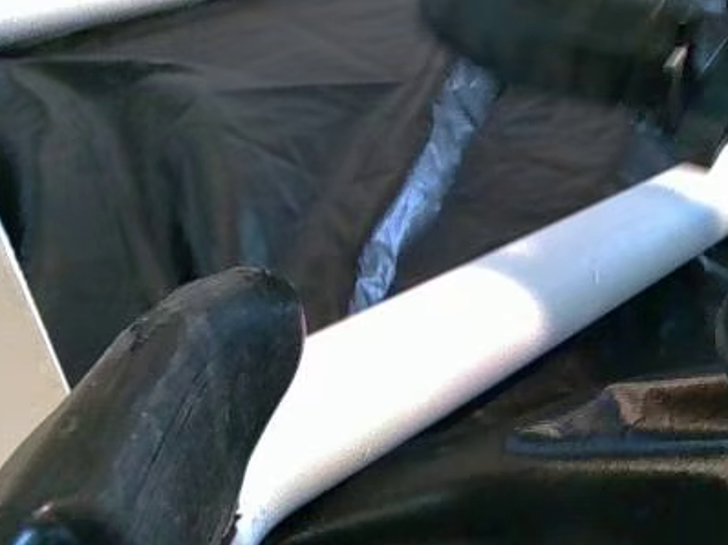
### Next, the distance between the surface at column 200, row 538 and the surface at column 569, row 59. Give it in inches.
4.2 inches

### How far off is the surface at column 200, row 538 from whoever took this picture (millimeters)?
78 millimeters

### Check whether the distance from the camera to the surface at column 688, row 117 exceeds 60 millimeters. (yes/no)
Yes

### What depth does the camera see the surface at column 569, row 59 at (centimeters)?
13.8 centimeters

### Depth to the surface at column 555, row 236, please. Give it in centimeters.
23.4 centimeters

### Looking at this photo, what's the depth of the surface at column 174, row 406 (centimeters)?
7.3 centimeters

